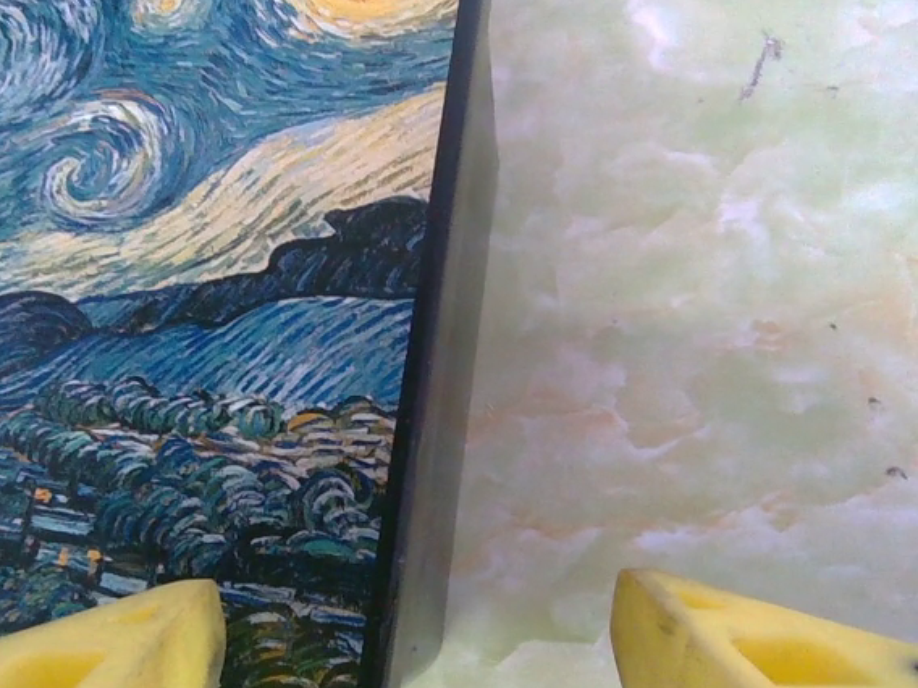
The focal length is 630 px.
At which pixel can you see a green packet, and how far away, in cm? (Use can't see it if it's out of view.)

can't see it

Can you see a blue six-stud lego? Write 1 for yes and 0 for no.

0

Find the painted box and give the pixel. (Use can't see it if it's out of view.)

[126, 294]

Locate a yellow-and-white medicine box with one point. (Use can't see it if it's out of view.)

can't see it

